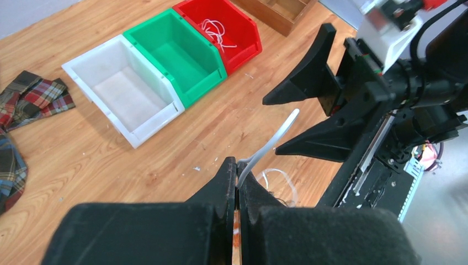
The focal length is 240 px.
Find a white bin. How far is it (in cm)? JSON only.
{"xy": [121, 82], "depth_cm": 49.5}
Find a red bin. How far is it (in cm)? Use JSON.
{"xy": [243, 24], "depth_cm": 54.5}
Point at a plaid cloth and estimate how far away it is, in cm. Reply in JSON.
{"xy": [35, 97], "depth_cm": 43.6}
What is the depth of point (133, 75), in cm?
50.5
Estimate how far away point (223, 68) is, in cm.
50.3
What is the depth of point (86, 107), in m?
0.464
